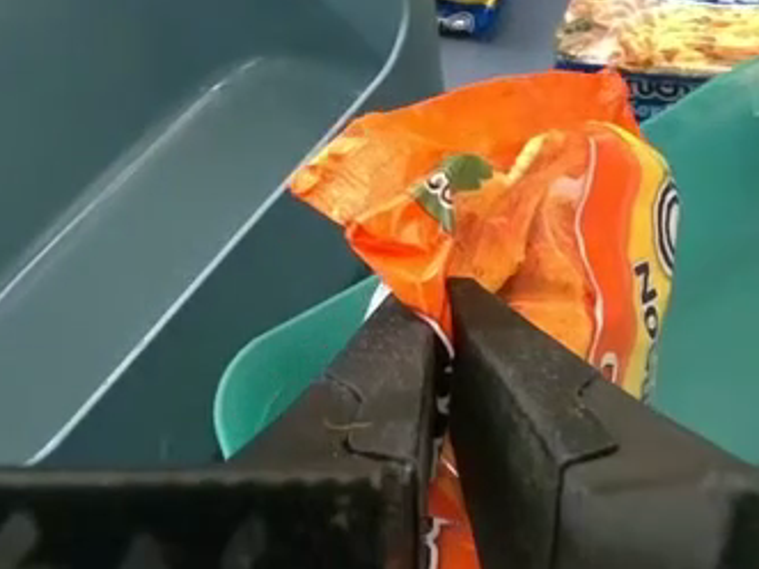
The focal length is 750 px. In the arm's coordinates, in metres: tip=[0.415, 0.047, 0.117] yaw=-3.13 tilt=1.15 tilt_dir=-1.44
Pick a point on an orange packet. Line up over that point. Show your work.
Orange packet: pixel (523, 230)
Going straight down, the gripper lands at: (439, 310)
Error right in the image ≈ 0.014 m
Error up in the image ≈ 0.007 m
Image right, in the arm's axes = (cos(yaw), sin(yaw)) = (cos(-3.13), sin(-3.13)) = (-1.000, -0.012)
Image up, in the arm's axes = (-sin(yaw), cos(yaw)) = (0.012, -1.000)
Move = error right × image right + error up × image up = 0.014 × (-1.000, -0.012) + 0.007 × (0.012, -1.000) = (-0.014, -0.007) m
New position = tip + move = (0.415, 0.047) + (-0.014, -0.007) = (0.401, 0.040) m
Distance to move = √((-0.014)² + (-0.007)²) = 0.016 m
Lined up before moving (within 0.02 m)? 0.016 < 0.02, so yes
